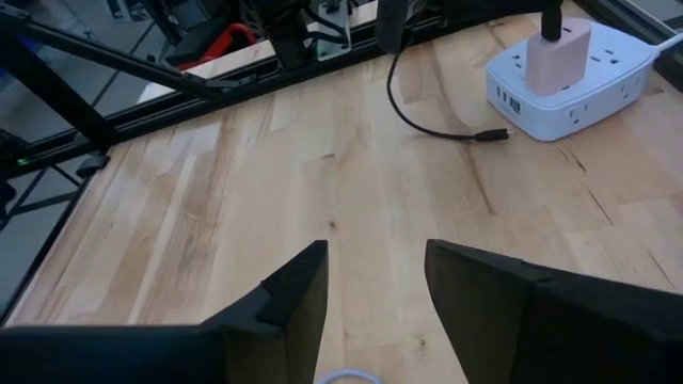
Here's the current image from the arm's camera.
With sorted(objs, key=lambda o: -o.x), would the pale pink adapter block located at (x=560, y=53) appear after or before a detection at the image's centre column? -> before
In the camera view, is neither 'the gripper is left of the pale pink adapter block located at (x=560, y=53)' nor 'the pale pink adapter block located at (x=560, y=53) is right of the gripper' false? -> yes
